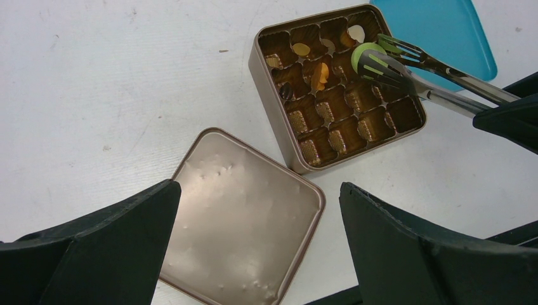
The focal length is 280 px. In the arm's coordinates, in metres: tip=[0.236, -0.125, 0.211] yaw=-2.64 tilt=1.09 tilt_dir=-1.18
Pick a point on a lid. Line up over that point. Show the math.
Lid: pixel (241, 210)
Where the gripper would land: (231, 199)
Gap right in the image ≈ 0.013 m
Gap up in the image ≈ -0.013 m
Image right, in the arm's axes = (cos(yaw), sin(yaw)) = (cos(-2.64), sin(-2.64)) = (-0.877, -0.481)
Image up, in the arm's axes = (-sin(yaw), cos(yaw)) = (0.481, -0.877)
Move = gap right × image right + gap up × image up = 0.013 × (-0.877, -0.481) + (-0.013) × (0.481, -0.877) = (-0.018, 0.005) m
Goal = tip + move = (0.236, -0.125) + (-0.018, 0.005) = (0.218, -0.120) m
Distance to move = √((-0.018)² + 0.005²) = 0.019 m
Lined up to begin with (within 0.02 m)? 0.019 < 0.02, so yes
